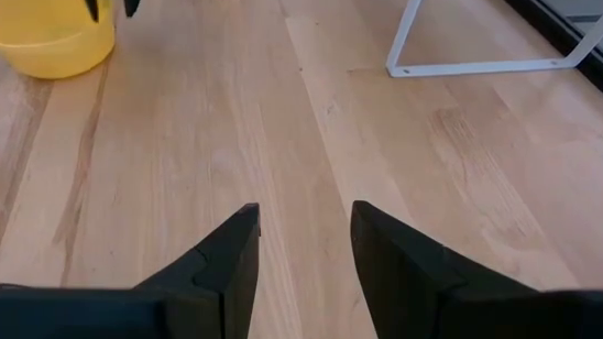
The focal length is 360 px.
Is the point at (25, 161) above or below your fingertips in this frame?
above
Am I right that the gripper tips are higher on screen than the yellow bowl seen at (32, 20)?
no
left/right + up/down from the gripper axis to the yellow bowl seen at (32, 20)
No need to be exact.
254 mm to the left and 56 mm up
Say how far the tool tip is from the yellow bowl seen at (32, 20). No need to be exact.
~392 mm
